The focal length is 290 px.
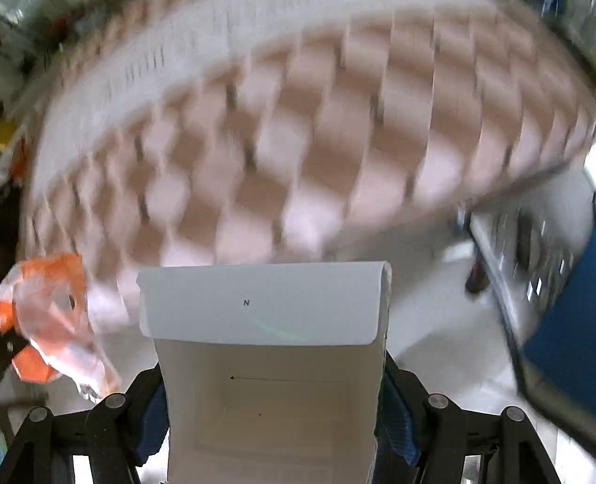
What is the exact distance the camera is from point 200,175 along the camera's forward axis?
0.23m

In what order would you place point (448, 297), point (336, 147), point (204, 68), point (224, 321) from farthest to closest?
point (448, 297)
point (204, 68)
point (336, 147)
point (224, 321)

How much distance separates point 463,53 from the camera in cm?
20.9

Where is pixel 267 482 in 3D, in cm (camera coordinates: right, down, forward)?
(-1.0, 8.9, 7.9)

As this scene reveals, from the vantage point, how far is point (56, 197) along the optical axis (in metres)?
0.27

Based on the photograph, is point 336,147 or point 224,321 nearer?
point 224,321

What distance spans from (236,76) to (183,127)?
0.07m

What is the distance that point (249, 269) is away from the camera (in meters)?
0.07

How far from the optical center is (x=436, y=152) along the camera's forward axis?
20.4 centimetres

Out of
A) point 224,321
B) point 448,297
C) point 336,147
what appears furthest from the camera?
point 448,297

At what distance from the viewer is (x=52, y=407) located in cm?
109.0

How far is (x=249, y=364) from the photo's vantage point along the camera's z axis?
129 millimetres

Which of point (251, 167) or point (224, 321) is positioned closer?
point (224, 321)

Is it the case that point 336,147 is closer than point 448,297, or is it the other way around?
point 336,147

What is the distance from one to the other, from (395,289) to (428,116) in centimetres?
77.8

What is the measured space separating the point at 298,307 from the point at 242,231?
15.3 cm

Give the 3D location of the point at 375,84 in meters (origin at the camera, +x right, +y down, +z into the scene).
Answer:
(0.067, -0.136, 0.215)

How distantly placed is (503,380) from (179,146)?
3.758 feet

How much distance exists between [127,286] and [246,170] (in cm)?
14.7

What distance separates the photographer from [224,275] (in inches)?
2.83

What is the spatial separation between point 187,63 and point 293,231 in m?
0.23

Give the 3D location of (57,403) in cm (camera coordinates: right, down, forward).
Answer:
(-146.2, 95.1, 108.7)

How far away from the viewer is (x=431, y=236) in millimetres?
920
